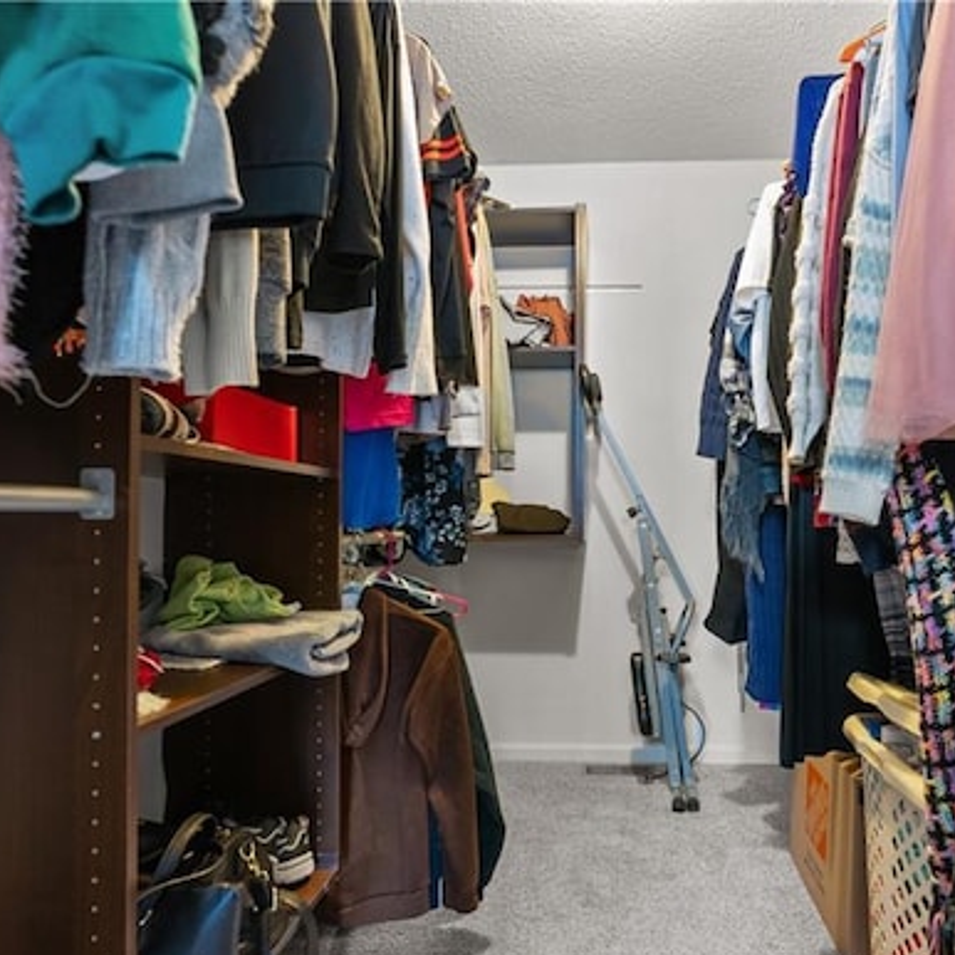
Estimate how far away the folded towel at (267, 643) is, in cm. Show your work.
Edge pixels: (145, 643), (360, 636)
True span: about 33.6 cm
Apparent span = sqrt((360 - 145)^2 + (643 - 636)^2) = 215 px
Focal length: about 790 px
Depth = focal length * true span / apparent span = 790 * 33.6 / 215 = 123.5 cm
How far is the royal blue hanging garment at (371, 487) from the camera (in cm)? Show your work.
Edge pixels: (367, 430), (372, 531)
True span: about 22.1 cm
Apparent span = sqrt((372 - 367)^2 + (531 - 430)^2) = 101 px
Depth = focal length * true span / apparent span = 790 * 22.1 / 101 = 172.9 cm
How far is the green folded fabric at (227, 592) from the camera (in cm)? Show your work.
Edge pixels: (155, 621), (299, 607)
True span: about 24.1 cm
Apparent span = sqrt((299 - 155)^2 + (621 - 607)^2) = 145 px
Depth = focal length * true span / apparent span = 790 * 24.1 / 145 = 131.3 cm
